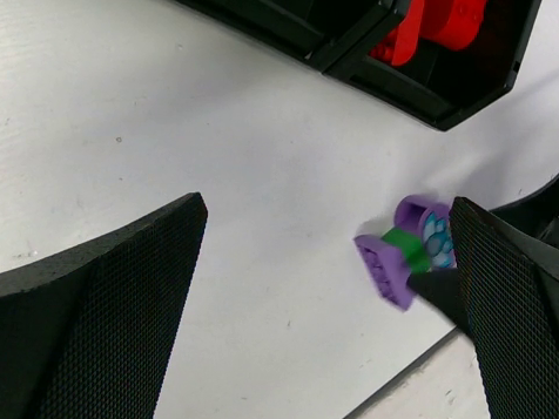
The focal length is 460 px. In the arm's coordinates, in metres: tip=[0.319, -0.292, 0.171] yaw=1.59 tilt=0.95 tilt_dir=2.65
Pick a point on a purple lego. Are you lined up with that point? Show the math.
Purple lego: at (383, 257)
Spot straight below the gripper: (190, 155)
Error right in the picture ≈ 0.133 m
Error up in the picture ≈ -0.082 m
Picture right, in the arm's axes = (cos(yaw), sin(yaw)) = (cos(1.59), sin(1.59)) = (-0.019, 1.000)
Picture up, in the arm's axes = (-sin(yaw), cos(yaw)) = (-1.000, -0.019)
Move = error right × picture right + error up × picture up = 0.133 × (-0.019, 1.000) + (-0.082) × (-1.000, -0.019) = (0.079, 0.135) m
New position = tip + move = (0.319, -0.292) + (0.079, 0.135) = (0.398, -0.157) m
Length of the move = √(0.079² + 0.135²) = 0.156 m
Lined up (within 0.02 m)? 0.156 ≥ 0.02, so no
